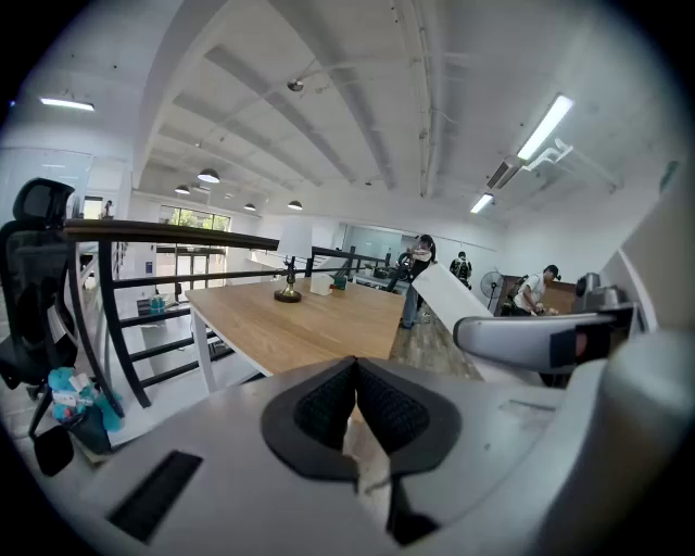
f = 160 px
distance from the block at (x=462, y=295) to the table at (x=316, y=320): 0.54 meters
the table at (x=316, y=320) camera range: 0.59 meters
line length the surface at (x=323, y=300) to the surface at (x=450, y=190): 5.20 meters
